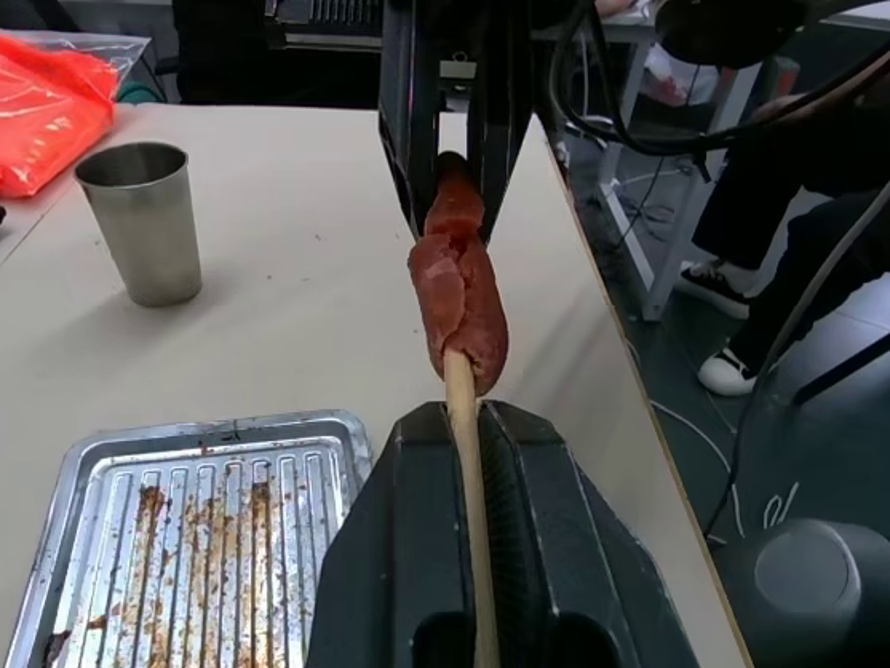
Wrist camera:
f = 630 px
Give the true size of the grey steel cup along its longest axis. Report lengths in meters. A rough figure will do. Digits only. 0.10
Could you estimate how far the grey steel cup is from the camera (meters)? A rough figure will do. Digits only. 0.36
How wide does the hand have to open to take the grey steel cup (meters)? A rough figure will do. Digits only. 0.05
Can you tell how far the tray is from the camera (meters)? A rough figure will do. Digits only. 0.23
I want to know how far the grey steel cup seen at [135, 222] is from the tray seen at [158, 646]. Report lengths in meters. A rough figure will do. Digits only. 0.24
